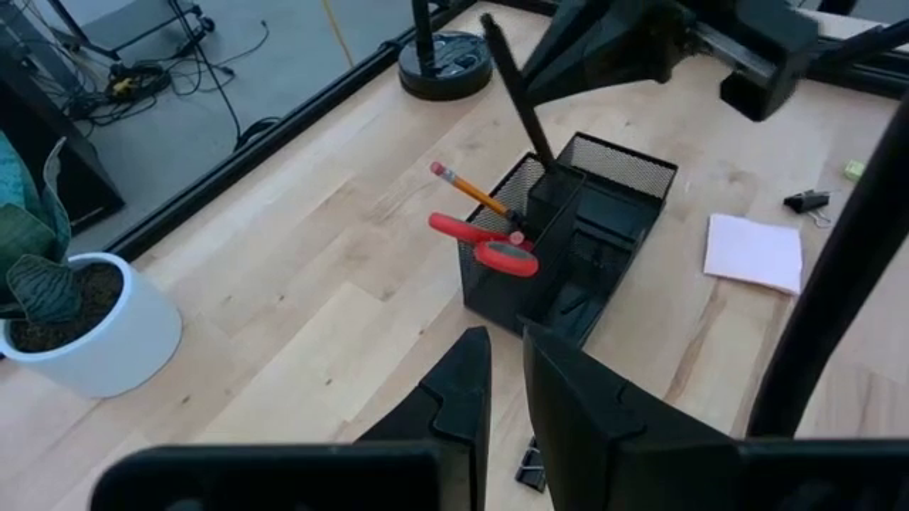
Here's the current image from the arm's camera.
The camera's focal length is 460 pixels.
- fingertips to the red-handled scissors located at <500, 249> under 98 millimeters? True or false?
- false
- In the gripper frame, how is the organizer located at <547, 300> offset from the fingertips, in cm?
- In the end effector's own frame, reaching the organizer located at <547, 300> takes a move of 6.6 centimeters to the right, 11.4 centimeters down and 26.8 centimeters forward.
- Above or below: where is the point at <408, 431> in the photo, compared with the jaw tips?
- The point at <408, 431> appears below the jaw tips in the photo.
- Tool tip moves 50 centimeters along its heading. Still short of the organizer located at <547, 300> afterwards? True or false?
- false
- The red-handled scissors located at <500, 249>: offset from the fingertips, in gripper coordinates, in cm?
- Shift 1.4 centimeters to the right, 2.9 centimeters down and 15.4 centimeters forward.
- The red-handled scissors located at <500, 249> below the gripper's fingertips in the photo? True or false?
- False.
